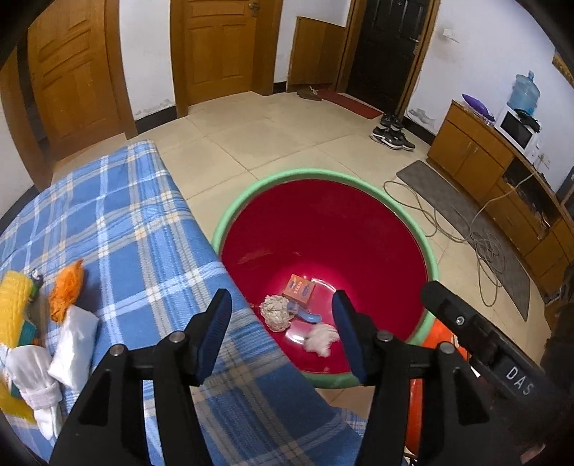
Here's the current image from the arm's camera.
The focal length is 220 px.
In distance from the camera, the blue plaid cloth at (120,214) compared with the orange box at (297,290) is closer.
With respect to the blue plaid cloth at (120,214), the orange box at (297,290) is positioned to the right in the frame.
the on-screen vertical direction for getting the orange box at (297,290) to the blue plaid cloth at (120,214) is up
